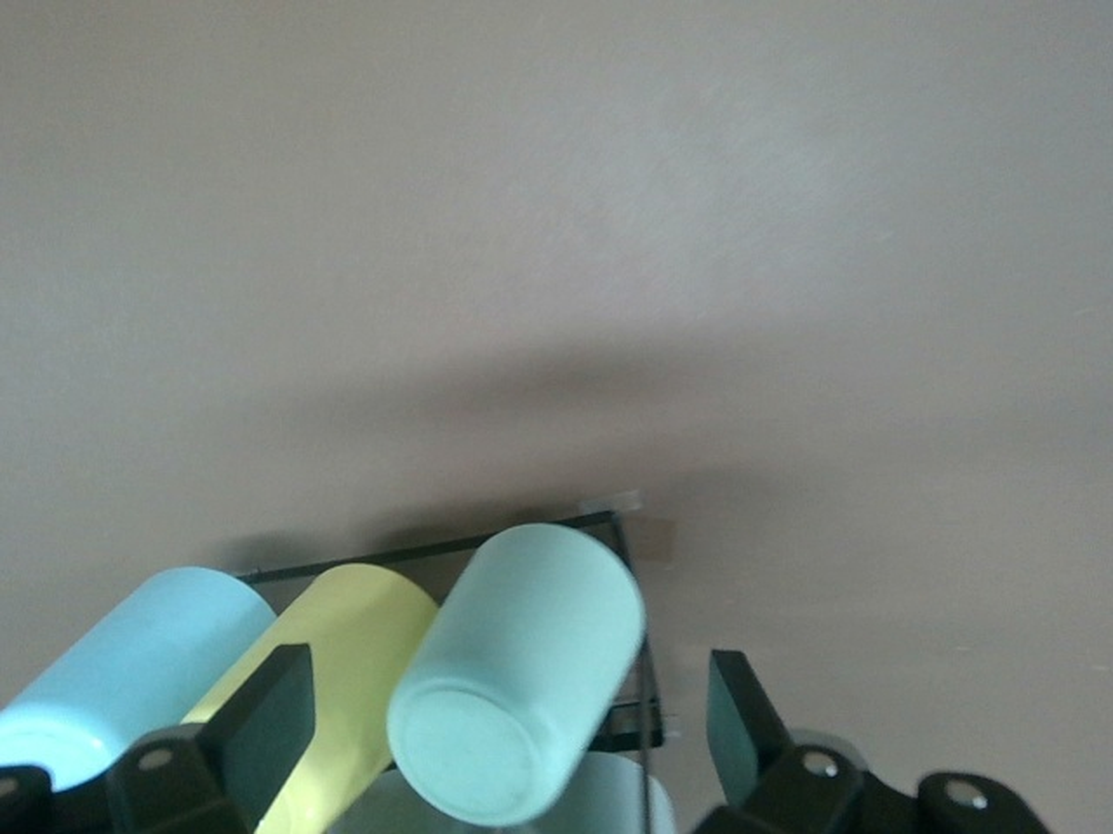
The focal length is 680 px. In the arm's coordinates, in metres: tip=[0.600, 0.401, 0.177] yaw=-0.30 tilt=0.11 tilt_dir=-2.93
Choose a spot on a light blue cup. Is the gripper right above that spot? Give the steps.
Light blue cup: pixel (499, 702)
Where the gripper would land: (551, 546)
Error right in the image ~ -0.009 m
Error up in the image ~ -0.024 m
Image right, in the arm's axes = (cos(yaw), sin(yaw)) = (cos(-0.30), sin(-0.30)) = (0.955, -0.296)
Image up, in the arm's axes = (-sin(yaw), cos(yaw)) = (0.296, 0.955)
Move = error right * image right + error up * image up = -0.009 * (0.955, -0.296) + (-0.024) * (0.296, 0.955) = (-0.016, -0.020) m
Target = tip + move = (0.600, 0.401) + (-0.016, -0.020) = (0.584, 0.381) m
Distance to move = sqrt((-0.016)**2 + (-0.020)**2) = 0.026 m
Lined up (within 0.02 m)? 0.026 >= 0.02, so no
